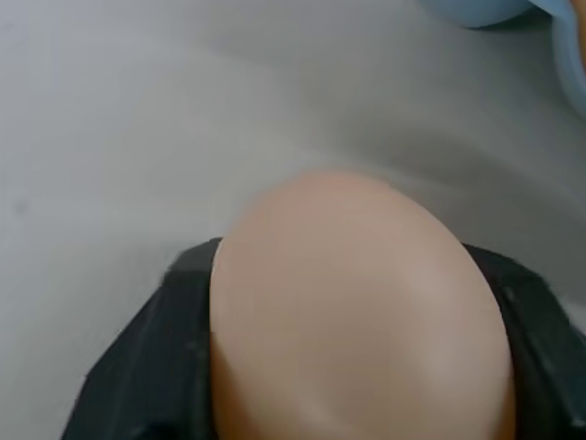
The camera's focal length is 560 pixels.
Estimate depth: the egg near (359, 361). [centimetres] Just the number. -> 6.1
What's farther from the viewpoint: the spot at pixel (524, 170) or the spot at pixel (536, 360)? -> spot at pixel (524, 170)
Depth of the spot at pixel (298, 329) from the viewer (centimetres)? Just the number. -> 6.3
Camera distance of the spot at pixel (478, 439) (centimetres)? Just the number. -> 6.0
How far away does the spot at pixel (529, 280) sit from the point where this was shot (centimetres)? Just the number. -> 7.2
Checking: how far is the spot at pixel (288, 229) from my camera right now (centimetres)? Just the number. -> 7.1
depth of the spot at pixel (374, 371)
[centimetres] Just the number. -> 6.0
